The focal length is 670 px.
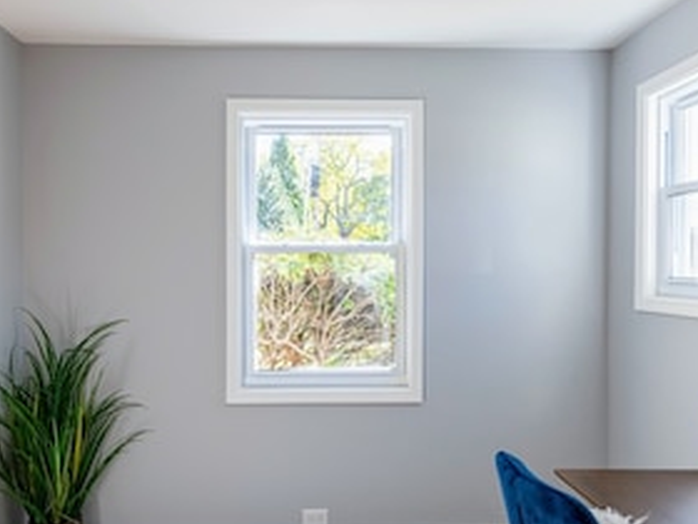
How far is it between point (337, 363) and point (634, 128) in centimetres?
181

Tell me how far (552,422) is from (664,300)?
0.87 m

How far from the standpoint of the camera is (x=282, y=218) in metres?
3.40

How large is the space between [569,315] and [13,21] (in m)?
2.96

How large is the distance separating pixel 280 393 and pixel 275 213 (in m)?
0.90

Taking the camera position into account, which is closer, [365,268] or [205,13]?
[205,13]

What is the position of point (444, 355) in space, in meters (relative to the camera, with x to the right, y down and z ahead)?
(0.47, 0.47, 3.32)

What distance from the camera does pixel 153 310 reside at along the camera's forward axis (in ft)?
10.7

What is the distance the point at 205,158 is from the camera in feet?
10.7

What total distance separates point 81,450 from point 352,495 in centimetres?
131

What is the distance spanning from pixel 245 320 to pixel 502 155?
1.53 metres

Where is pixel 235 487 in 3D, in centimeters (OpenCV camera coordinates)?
(-57, 112, 324)

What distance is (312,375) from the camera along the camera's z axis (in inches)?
133

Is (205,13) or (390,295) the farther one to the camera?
(390,295)

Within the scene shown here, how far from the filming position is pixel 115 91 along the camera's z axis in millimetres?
3254

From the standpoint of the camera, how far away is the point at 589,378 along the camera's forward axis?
3.37 meters

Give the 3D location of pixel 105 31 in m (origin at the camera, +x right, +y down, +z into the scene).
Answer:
(-1.13, -1.06, 3.07)

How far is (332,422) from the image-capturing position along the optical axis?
3.29 m

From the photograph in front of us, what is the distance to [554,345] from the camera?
11.1 feet

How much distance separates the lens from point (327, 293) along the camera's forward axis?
11.2 feet
